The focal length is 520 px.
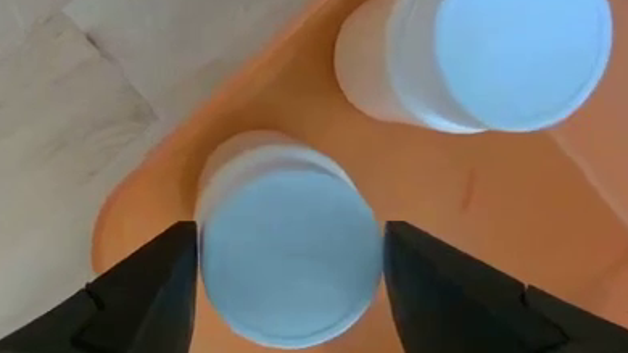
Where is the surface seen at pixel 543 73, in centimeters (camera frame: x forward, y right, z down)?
(10.4, 4.3, -2.0)

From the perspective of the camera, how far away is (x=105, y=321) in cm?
6.4

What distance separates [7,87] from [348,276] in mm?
119

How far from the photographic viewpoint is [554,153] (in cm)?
18.8

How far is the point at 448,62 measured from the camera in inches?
3.91

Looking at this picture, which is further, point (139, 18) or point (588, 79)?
point (139, 18)

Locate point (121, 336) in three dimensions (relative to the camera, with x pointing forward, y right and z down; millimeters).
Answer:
(61, -23, 19)

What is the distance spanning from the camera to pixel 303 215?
10.0 cm

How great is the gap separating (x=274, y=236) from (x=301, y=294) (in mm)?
12

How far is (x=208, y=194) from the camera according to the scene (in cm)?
11.1

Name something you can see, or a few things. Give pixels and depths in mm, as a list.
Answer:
- orange basket [578, 197]: 193 mm

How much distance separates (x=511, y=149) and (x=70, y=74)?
14.6 cm

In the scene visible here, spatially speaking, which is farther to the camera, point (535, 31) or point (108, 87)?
point (108, 87)

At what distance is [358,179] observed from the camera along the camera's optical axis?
175 mm

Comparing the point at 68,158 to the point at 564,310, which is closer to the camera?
the point at 564,310

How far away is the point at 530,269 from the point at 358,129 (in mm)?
80

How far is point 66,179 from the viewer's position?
0.513ft

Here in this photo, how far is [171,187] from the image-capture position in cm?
16.3
